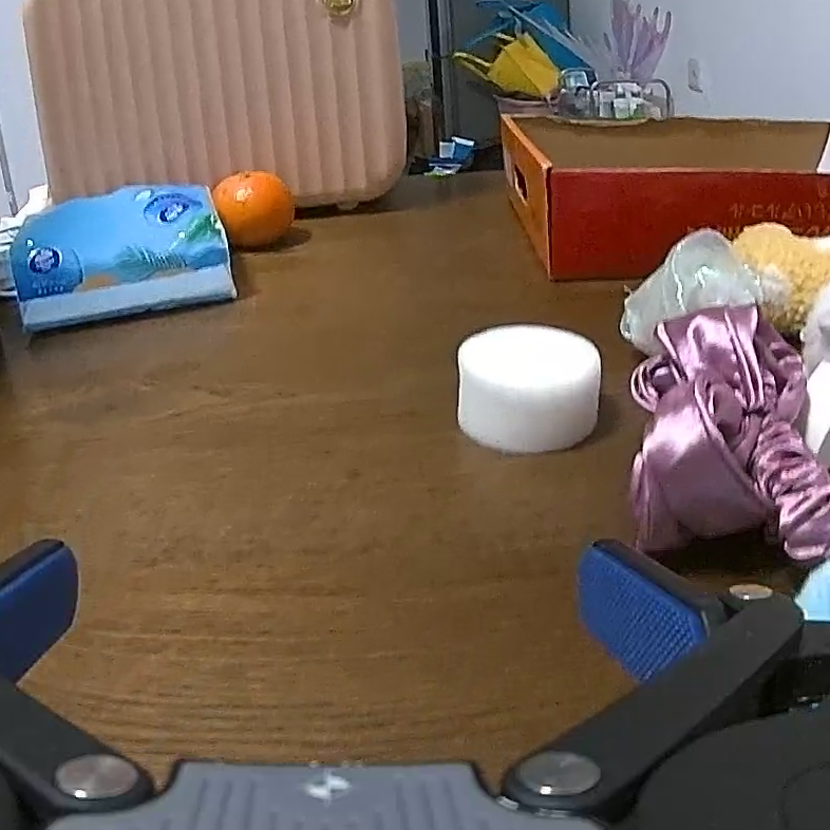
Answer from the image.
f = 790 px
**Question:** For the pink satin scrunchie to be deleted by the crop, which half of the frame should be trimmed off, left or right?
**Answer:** Right.

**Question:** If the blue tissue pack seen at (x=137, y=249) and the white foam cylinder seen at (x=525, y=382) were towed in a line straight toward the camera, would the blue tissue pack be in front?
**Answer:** No.

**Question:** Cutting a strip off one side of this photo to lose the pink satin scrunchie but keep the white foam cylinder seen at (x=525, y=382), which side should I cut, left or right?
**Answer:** Right.

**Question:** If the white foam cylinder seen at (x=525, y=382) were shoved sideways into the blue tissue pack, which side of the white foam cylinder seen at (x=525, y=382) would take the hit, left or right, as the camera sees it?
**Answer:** Left.

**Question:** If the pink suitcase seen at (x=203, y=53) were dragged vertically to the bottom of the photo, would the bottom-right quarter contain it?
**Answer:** No.

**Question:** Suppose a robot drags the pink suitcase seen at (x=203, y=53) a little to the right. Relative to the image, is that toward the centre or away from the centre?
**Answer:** Toward the centre.

